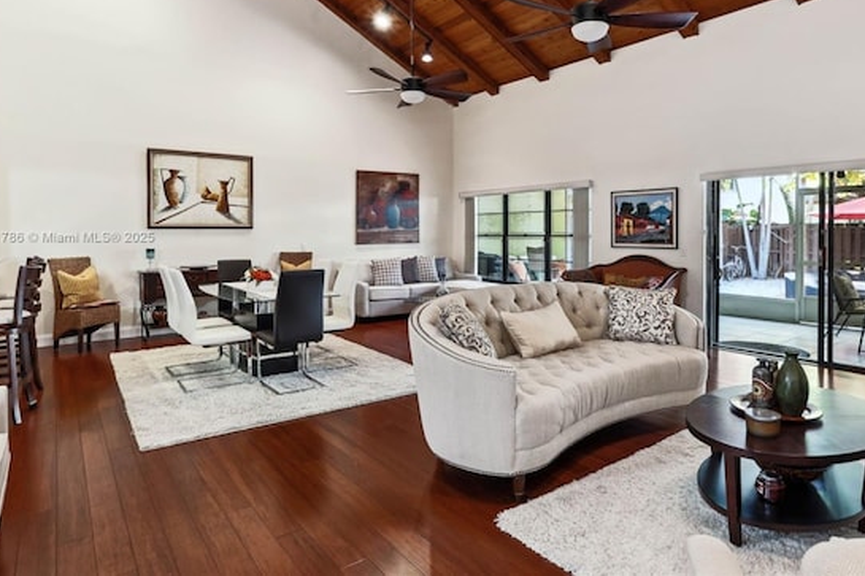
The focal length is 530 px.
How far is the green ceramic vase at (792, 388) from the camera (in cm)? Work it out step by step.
Edges: (791, 351), (791, 417)
Real span ≈ 31.8 cm
Span in the image = 417 − 351 = 66 px
Distance = focal length × real span / span in the image = 530 × 31.8 / 66 = 255.4 cm
